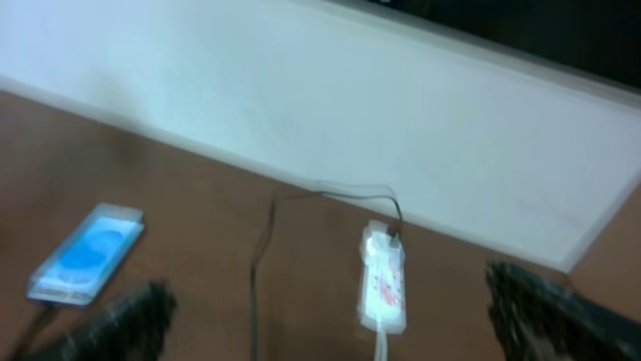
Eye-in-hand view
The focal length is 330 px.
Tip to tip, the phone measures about 17.4 cm.
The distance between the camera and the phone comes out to 40.8 cm.
